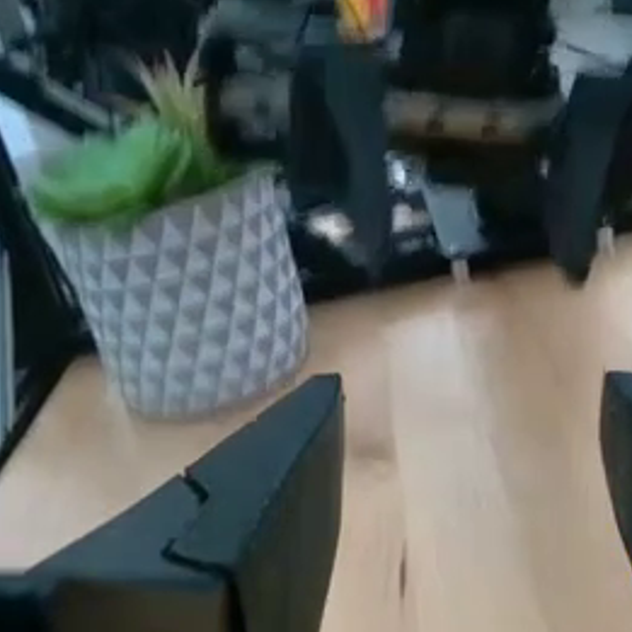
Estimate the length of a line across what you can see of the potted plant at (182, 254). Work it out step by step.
True size ≈ 17.1 cm
Edge pixels: (124, 129), (248, 397)
Size in pixels = √((248 − 124)² + (397 − 129)²) = 295 px
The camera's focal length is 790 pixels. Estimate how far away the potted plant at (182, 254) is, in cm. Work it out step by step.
Depth = focal length × true size / size in pixels = 790 × 17.1 / 295 = 45.8 cm
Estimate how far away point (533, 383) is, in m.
0.423
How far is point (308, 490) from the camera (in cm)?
8.0
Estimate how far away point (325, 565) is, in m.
0.091
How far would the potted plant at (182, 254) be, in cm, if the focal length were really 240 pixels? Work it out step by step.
Depth = focal length × true size / size in pixels = 240 × 17.1 / 295 = 13.9 cm
